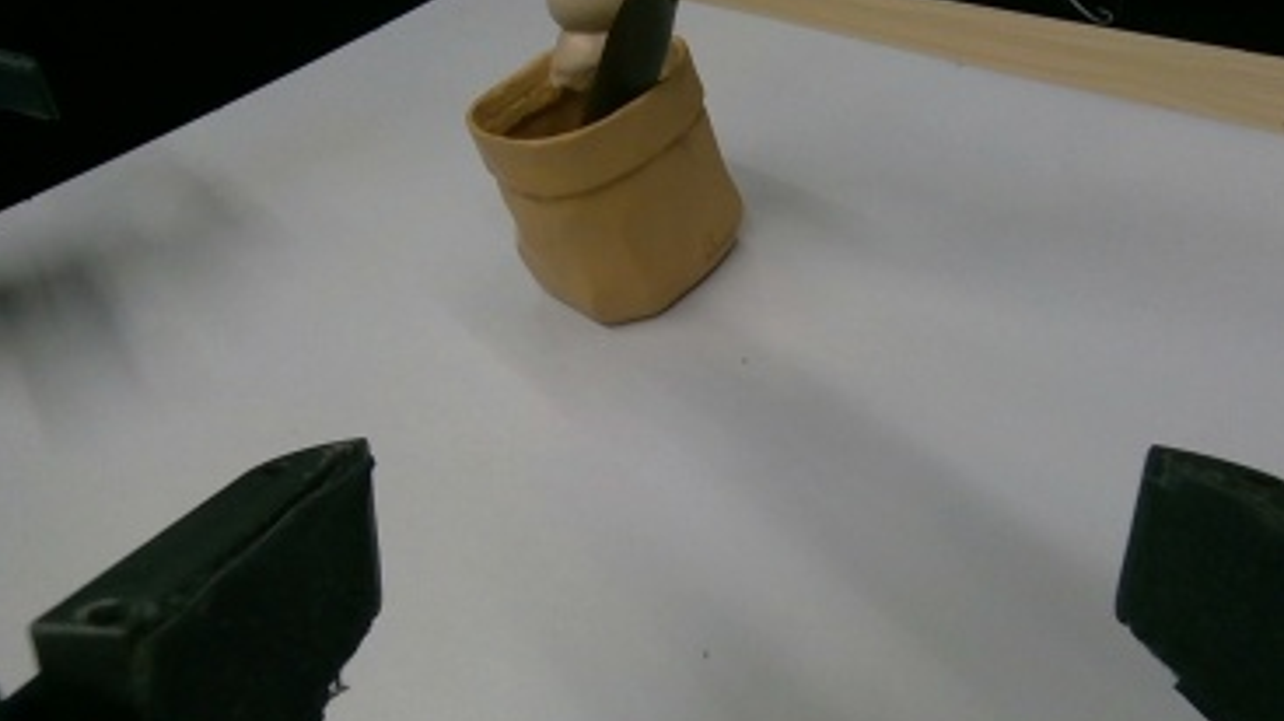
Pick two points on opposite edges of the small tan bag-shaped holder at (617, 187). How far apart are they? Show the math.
Actual size ≈ 7.4 cm
Edge pixels: (513, 216), (716, 140)
Size in the image = √((716 − 513)² + (216 − 140)²) = 217 px
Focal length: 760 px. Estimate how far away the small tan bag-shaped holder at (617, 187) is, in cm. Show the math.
Depth = focal length × actual size ÷ size in the image = 760 × 7.4 ÷ 217 = 25.9 cm
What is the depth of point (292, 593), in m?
0.070
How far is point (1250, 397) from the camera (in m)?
0.207
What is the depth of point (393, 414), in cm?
27.5
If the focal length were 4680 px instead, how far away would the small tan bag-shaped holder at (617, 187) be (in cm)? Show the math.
Depth = focal length × actual size ÷ size in the image = 4680 × 7.4 ÷ 217 = 159.6 cm
